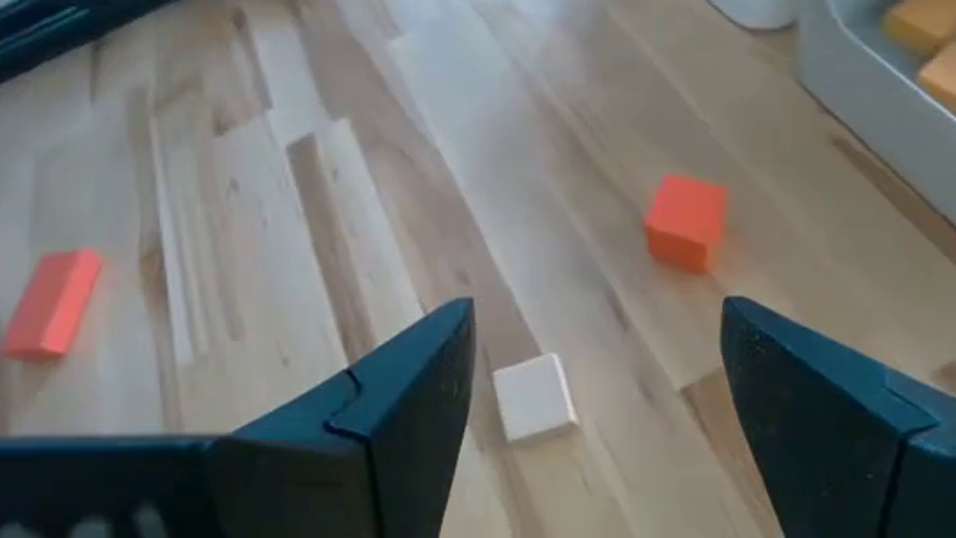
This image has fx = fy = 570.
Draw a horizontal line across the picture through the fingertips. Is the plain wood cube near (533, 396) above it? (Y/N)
N.
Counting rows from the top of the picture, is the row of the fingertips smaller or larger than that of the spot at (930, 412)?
Smaller.
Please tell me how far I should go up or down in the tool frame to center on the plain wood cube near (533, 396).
Down by 9.9 cm.
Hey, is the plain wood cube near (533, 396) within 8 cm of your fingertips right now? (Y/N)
N.
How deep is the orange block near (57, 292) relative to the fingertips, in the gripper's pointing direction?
19.1 cm.
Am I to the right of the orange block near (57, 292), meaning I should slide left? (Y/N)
Y.
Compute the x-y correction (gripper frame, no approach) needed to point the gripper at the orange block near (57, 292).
Left by 29.3 cm; down by 9.5 cm.
